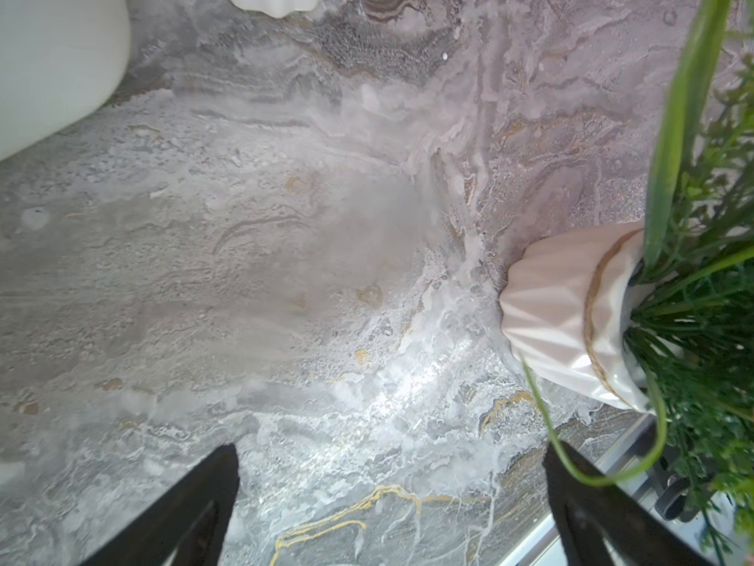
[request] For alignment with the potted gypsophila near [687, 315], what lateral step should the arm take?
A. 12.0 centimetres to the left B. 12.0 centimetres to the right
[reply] B. 12.0 centimetres to the right
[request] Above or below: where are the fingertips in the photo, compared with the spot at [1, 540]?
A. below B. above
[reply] B. above
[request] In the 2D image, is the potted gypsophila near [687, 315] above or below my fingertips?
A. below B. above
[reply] B. above
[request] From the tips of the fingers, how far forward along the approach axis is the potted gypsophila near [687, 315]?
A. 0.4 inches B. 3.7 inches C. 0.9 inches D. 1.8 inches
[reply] D. 1.8 inches
